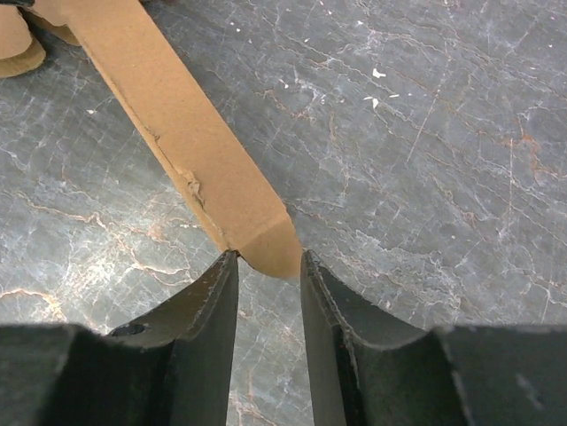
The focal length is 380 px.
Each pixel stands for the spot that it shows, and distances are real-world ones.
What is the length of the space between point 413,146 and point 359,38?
0.327ft

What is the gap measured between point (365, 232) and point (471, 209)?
3.47 inches

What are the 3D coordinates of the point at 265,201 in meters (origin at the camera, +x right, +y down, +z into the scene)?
(-0.007, -0.005, 0.151)

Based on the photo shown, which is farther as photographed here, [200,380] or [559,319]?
[559,319]

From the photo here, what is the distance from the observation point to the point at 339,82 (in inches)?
12.14

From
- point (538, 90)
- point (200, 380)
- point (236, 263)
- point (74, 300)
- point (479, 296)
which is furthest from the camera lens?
point (538, 90)

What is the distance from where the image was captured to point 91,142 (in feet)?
0.932

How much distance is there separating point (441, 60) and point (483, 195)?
0.116m

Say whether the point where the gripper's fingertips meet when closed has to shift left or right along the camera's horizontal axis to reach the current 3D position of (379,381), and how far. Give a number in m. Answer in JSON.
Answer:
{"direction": "right", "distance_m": 0.018}

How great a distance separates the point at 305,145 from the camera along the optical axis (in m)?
0.299

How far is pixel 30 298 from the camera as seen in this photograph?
0.265 m

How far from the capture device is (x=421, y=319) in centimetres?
28.9

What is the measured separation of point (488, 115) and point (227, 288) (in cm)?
29.5

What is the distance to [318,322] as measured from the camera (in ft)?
0.311

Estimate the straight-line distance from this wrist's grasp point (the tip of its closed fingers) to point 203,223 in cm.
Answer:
3.0

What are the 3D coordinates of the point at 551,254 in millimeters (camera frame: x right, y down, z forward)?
(211, 33, 306)

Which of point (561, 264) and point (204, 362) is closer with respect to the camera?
point (204, 362)

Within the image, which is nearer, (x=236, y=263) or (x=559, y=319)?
(x=236, y=263)

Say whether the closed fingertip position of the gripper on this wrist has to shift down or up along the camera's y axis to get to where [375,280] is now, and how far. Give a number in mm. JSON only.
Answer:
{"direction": "down", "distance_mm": 33}

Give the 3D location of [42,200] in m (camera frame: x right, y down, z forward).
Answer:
(-0.178, -0.009, 0.275)

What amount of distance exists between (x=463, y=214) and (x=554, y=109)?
123 mm

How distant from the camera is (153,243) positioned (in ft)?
0.914

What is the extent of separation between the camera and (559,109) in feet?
1.060

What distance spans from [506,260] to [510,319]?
0.045m

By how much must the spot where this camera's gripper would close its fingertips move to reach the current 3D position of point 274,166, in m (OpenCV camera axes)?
(-0.002, -0.053, 0.145)

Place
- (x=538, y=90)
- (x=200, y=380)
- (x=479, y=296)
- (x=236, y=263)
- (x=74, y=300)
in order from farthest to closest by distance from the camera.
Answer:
(x=538, y=90)
(x=479, y=296)
(x=74, y=300)
(x=236, y=263)
(x=200, y=380)

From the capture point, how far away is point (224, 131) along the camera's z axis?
0.506ft
